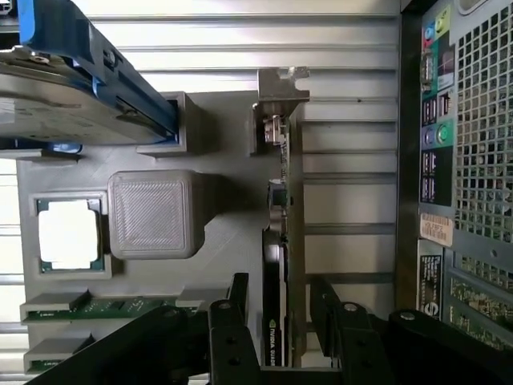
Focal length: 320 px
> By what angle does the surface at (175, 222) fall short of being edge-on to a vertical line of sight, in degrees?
Around 84°.
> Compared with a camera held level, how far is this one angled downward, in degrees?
Around 88°.
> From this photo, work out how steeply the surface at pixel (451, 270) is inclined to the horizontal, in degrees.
Around 85°.
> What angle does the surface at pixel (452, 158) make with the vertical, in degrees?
Around 0°.
